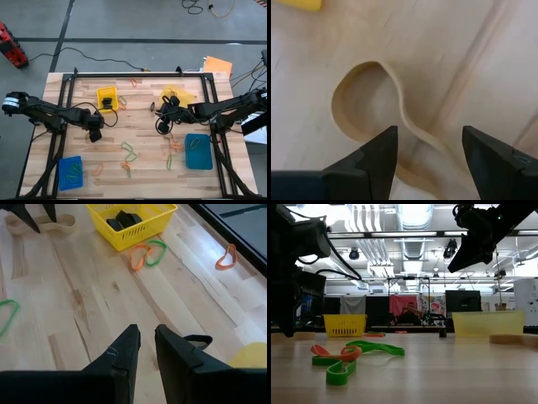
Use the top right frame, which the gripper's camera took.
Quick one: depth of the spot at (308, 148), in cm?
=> 12.8 centimeters
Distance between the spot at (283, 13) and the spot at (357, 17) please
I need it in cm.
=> 4.7 centimeters
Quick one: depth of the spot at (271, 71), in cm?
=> 12.2 centimeters
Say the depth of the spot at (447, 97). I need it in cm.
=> 11.4 centimeters
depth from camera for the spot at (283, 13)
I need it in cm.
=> 11.6 centimeters
